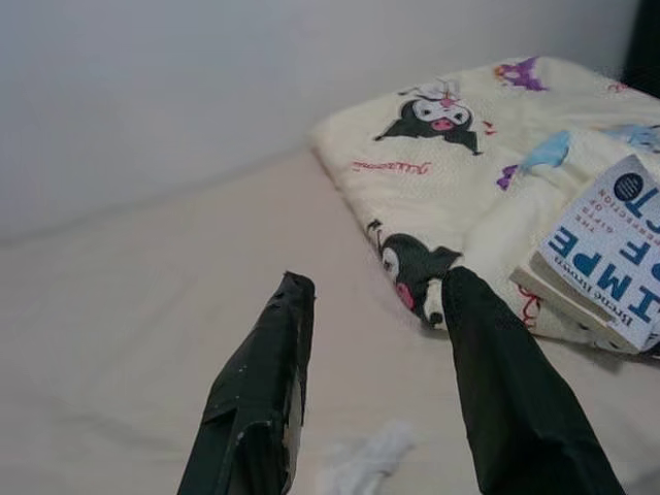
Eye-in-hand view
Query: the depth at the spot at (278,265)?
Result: 73 cm
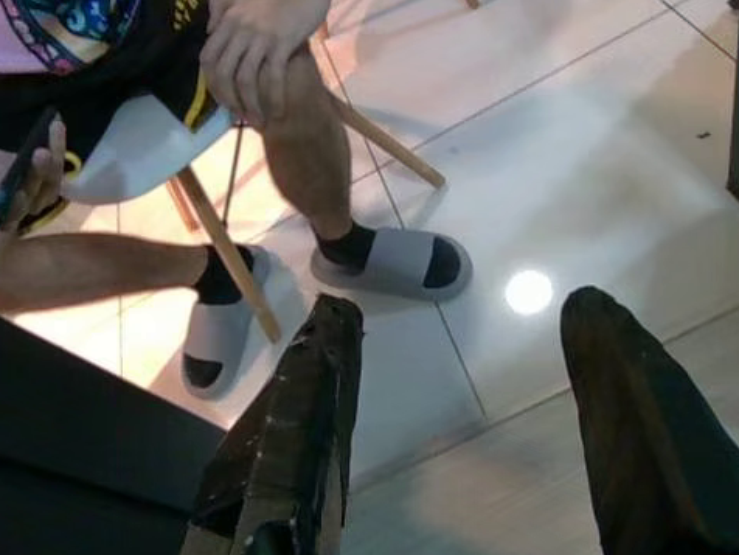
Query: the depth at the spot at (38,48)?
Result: 68 cm
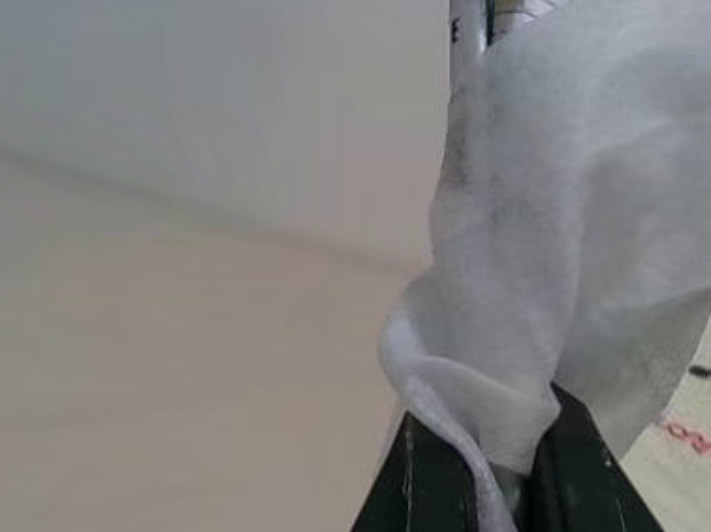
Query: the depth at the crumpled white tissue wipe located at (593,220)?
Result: 9 cm
